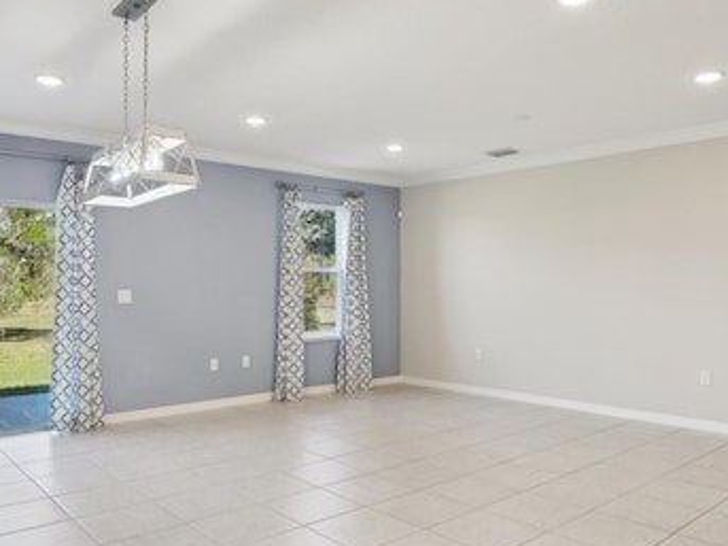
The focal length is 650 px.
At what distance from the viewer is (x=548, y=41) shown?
367 centimetres

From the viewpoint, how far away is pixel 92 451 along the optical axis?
16.4 feet

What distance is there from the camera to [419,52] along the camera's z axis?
3.85 metres

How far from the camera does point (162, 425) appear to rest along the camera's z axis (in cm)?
587

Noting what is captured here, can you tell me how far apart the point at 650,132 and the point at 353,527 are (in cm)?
441

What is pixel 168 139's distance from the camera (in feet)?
11.0

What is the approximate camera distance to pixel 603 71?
13.7 feet

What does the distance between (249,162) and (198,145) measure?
67cm

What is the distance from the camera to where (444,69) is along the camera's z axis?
163 inches

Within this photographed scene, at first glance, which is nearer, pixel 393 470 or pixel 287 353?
pixel 393 470

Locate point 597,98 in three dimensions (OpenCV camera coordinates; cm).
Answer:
(170, -126, 481)

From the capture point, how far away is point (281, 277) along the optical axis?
23.6ft

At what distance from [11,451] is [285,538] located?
2.87 metres

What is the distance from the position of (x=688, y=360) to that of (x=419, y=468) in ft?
9.30

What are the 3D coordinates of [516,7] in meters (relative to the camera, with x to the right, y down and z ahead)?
(0.74, -1.29, 3.23)

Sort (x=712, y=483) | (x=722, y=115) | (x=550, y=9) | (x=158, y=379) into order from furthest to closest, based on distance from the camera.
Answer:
(x=158, y=379)
(x=722, y=115)
(x=712, y=483)
(x=550, y=9)

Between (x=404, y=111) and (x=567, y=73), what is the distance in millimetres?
1364

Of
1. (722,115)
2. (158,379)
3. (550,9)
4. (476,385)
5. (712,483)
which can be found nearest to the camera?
(550,9)

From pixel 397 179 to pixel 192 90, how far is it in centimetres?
406

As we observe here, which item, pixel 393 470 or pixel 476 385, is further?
pixel 476 385

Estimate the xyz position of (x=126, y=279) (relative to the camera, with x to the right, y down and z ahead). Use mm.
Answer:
(-2231, 66, 6073)

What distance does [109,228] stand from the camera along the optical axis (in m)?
5.97

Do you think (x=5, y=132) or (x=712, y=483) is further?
(x=5, y=132)
